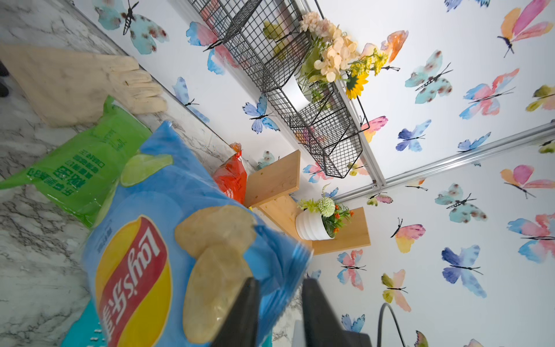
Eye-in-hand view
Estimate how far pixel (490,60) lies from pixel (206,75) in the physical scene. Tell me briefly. approx 0.735 m
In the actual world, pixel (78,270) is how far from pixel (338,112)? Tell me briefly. Approximately 0.658 m.
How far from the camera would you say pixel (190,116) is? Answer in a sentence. It's about 0.579 m away.
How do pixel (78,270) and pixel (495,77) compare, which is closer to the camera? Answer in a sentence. That's pixel (78,270).
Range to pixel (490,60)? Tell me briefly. Somewhere near 0.491 m.
